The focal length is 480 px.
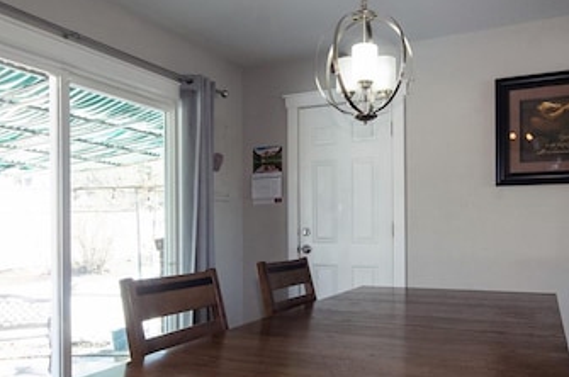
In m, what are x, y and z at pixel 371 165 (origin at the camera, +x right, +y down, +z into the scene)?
(0.66, -0.17, 3.57)

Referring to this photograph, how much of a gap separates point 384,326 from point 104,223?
2.08 metres

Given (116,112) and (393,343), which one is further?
(116,112)

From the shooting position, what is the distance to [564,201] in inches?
114

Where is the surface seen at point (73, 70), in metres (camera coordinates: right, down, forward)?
(-1.14, -0.64, 2.79)

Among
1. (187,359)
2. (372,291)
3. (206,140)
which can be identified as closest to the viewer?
(187,359)

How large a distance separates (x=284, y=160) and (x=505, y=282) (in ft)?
6.24

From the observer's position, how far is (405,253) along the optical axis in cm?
336

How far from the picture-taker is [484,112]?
3177mm

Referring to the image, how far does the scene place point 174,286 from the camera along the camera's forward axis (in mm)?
1537

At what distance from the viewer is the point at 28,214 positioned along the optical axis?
2.64 meters

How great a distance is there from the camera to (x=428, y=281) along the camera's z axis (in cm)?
326

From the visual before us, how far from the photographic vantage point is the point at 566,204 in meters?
2.90

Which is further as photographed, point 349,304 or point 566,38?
point 566,38

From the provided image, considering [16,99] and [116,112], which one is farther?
[116,112]

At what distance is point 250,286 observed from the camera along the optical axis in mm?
4003

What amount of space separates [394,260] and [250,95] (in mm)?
1840

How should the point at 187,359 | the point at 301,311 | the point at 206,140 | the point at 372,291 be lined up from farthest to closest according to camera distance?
the point at 206,140 > the point at 372,291 > the point at 301,311 > the point at 187,359

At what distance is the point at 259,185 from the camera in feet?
13.3

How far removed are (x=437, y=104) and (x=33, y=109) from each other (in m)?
2.49

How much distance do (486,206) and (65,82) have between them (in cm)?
264

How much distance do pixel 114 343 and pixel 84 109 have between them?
1.51 meters

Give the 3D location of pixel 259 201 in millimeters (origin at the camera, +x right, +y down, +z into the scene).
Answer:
(-195, 114, 4043)
